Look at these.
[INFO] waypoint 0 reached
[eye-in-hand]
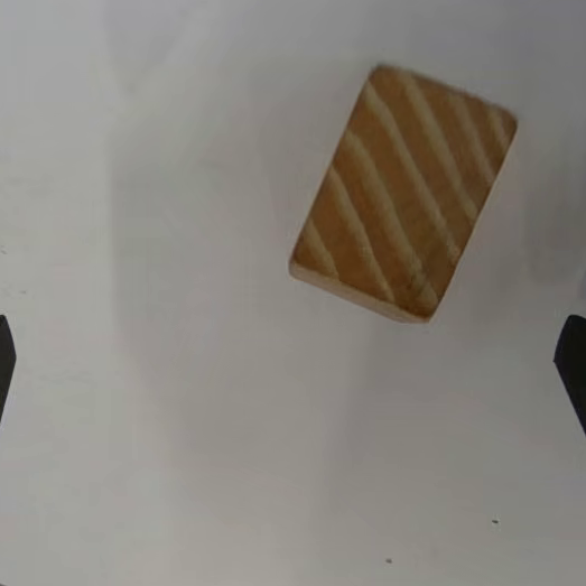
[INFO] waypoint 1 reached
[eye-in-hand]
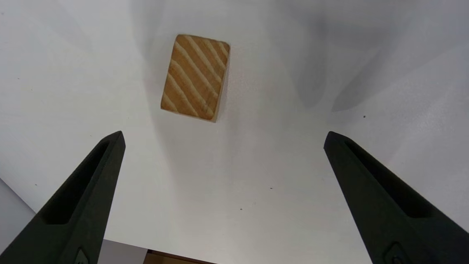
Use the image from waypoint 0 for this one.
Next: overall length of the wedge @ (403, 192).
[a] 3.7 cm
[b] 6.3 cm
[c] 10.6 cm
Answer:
[a]
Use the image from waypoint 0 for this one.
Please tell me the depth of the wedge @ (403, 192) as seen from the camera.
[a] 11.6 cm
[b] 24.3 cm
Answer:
[a]
